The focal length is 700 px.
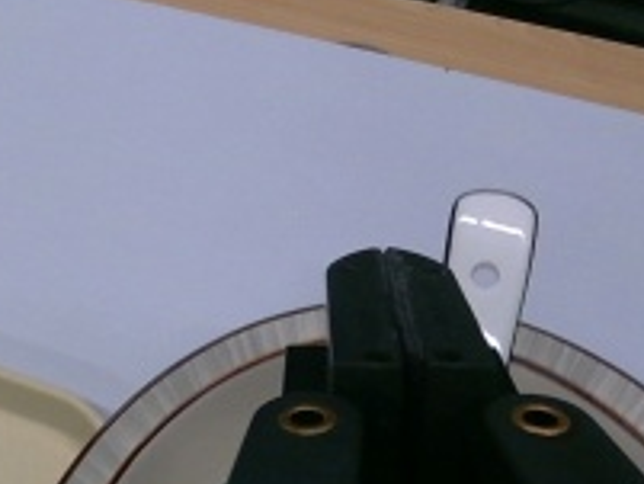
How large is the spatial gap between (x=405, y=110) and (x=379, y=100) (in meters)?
0.013

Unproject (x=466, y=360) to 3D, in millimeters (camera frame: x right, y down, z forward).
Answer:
(17, 14, 79)

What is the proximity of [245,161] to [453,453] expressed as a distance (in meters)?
0.228

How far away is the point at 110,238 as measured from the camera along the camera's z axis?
0.858ft

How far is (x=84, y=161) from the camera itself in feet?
0.952

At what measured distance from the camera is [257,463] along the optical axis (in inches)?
2.56

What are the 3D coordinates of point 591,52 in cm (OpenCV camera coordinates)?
(15.1, -10.6, 39.6)

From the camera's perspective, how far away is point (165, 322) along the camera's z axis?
237mm

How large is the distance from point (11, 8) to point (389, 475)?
0.364m

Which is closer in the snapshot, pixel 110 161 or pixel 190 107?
pixel 110 161

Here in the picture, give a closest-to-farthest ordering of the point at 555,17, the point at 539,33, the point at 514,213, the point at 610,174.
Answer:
1. the point at 514,213
2. the point at 610,174
3. the point at 539,33
4. the point at 555,17

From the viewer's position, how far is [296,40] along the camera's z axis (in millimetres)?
358

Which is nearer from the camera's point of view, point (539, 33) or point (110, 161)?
point (110, 161)

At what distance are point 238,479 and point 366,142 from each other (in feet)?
0.826

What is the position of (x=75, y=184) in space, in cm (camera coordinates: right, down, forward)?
(-9.9, -2.3, 28.0)

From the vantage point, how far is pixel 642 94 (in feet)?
1.219

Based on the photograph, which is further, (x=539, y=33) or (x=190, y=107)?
(x=539, y=33)

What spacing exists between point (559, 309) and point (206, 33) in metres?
0.221

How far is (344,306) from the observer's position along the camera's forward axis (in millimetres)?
95

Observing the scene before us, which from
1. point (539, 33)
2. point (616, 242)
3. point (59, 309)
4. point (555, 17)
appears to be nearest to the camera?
point (59, 309)

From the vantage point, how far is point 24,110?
1.021ft

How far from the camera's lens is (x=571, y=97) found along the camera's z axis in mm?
332

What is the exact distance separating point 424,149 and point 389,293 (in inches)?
8.24
